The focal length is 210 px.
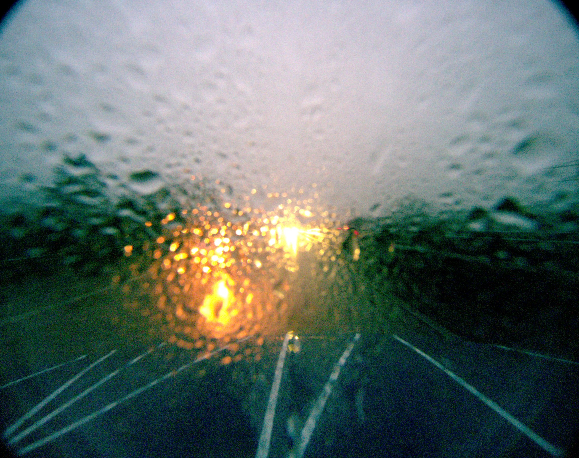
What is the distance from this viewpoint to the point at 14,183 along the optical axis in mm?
17842

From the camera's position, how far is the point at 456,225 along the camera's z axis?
86.5 ft

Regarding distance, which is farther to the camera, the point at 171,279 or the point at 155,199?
the point at 155,199

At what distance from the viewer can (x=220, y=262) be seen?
28.7ft

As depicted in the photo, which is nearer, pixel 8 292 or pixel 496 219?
pixel 8 292

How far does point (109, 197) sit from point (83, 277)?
147ft

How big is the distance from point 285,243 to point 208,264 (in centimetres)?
835

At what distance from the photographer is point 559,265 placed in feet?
8.52

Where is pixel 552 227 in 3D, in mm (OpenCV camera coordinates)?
(21017, -104, 16777)

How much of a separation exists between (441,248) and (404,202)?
6877 centimetres

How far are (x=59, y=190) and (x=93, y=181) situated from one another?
18.6 ft

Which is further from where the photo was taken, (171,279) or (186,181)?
(186,181)

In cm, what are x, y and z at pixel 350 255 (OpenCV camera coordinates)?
(305, 134, 1052)

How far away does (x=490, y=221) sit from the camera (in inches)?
890

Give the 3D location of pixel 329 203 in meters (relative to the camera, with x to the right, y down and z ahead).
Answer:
(0.69, -0.44, 3.61)

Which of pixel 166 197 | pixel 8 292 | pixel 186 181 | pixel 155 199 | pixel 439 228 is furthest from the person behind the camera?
pixel 186 181

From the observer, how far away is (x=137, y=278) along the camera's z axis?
729 cm

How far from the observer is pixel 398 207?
69.3m

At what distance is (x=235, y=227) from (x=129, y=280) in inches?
1951

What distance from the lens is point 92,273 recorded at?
8.71 meters

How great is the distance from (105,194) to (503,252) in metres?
54.4

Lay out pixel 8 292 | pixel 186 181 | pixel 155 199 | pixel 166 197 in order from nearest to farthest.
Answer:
pixel 8 292 → pixel 155 199 → pixel 166 197 → pixel 186 181

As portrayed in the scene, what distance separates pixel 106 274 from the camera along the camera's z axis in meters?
8.12
